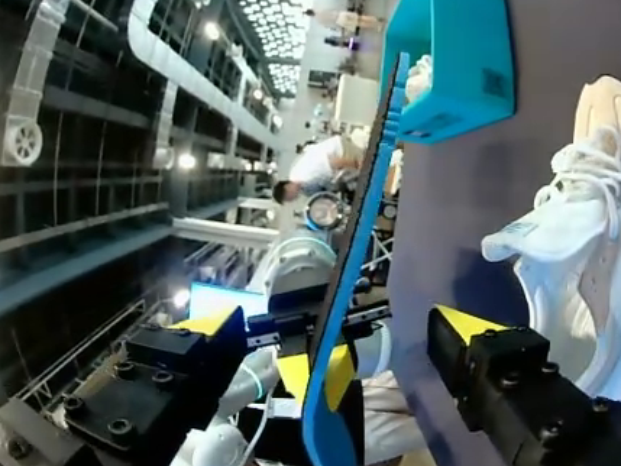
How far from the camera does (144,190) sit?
19.304 feet

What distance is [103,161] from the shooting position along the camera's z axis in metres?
4.429

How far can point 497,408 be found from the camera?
0.180 ft

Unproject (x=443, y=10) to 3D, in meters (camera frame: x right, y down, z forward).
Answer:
(0.187, -0.316, 0.320)

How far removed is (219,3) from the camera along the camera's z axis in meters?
5.826

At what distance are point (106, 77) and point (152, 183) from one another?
2703 millimetres

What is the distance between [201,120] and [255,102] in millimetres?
1477

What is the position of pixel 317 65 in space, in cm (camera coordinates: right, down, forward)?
(10.7, -383.5, 627.7)

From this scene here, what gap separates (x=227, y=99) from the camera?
7.080 metres

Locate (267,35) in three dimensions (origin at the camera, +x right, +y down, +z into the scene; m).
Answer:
(-1.215, -4.924, 6.481)

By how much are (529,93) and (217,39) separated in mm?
8096

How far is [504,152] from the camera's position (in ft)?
1.242

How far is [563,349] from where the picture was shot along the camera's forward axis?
0.180 metres

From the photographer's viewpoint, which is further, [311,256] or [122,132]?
[122,132]

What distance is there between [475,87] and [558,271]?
0.280 metres

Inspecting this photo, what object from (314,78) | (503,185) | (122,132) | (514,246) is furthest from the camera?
(314,78)

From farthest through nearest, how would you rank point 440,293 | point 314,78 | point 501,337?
point 314,78, point 440,293, point 501,337

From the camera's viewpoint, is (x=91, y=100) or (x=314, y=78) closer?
(x=91, y=100)

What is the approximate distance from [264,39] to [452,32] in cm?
787.7

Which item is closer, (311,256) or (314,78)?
(311,256)

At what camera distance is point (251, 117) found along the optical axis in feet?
23.963

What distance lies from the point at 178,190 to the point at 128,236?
1906mm

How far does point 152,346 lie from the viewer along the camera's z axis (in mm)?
75
